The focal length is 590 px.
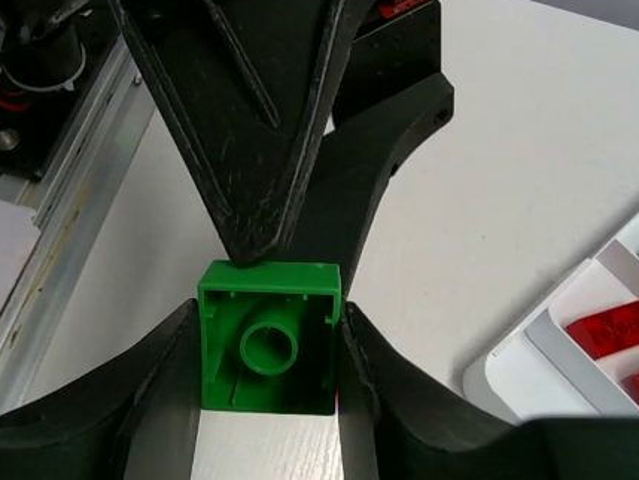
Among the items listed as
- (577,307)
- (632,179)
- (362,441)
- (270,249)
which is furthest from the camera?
(632,179)

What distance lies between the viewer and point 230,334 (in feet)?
0.45

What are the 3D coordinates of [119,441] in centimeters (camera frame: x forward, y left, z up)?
(7.4, 2.6, -2.6)

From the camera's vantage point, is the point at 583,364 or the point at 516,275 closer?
the point at 583,364

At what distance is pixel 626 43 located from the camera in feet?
2.06

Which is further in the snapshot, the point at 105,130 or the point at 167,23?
the point at 105,130

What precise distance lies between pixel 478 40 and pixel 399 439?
0.59m

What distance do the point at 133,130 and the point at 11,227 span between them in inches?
5.16

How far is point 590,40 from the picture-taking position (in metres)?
0.62

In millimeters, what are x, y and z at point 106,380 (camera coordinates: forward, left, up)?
(92, 34, -23)

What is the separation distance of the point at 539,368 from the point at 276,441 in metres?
0.20

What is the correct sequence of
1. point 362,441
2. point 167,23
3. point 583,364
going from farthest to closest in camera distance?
point 583,364
point 167,23
point 362,441

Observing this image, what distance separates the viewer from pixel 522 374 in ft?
1.43

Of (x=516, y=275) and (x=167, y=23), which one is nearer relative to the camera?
(x=167, y=23)

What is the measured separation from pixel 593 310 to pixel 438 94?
30.8 cm

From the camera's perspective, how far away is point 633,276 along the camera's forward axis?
1.549ft

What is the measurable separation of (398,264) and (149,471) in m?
0.39

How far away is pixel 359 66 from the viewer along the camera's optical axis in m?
0.22

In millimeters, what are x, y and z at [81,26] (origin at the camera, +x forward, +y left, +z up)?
(501, 208, 187)

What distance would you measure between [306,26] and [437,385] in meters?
0.10

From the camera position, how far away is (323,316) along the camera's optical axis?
137 mm

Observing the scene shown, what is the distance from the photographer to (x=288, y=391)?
0.448 feet

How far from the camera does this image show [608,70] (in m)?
0.60
